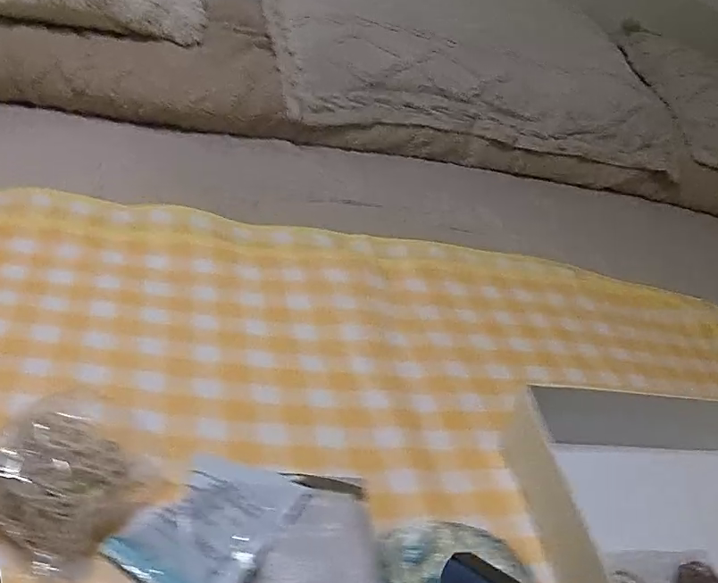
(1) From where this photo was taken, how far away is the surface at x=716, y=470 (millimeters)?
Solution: 495 millimetres.
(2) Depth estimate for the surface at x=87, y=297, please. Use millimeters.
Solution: 480 millimetres.
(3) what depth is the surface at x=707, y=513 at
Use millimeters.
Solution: 445 millimetres.
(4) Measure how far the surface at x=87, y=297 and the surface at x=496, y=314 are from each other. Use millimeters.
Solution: 360 millimetres.
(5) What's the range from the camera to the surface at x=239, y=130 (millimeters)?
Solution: 873 millimetres.
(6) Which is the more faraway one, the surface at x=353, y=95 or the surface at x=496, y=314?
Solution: The surface at x=353, y=95.
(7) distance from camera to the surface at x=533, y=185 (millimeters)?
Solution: 991 millimetres.
